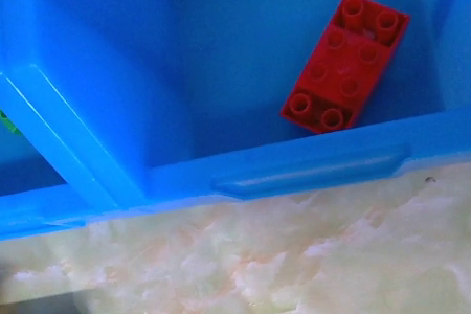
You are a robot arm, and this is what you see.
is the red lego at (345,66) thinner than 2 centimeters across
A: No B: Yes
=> A
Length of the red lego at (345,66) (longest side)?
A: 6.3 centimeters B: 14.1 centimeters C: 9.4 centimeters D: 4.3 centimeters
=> A
